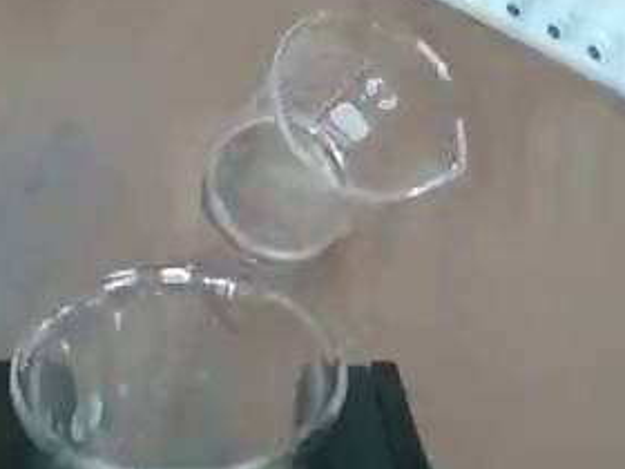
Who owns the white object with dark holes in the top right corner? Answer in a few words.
Can't tell from the photo.
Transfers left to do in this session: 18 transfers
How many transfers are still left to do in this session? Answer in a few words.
18 transfers
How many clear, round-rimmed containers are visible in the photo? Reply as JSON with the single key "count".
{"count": 2}
Now find how far the surface at 438,333 is from the spot located at 338,144.
My estimate is 99 mm.
how far away is the surface at 41,273 from the surface at 603,320
They're about 275 mm apart.
Distance of the surface at 581,228 from the lens?
Its depth is about 461 mm.
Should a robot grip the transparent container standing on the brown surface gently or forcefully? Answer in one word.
Gently
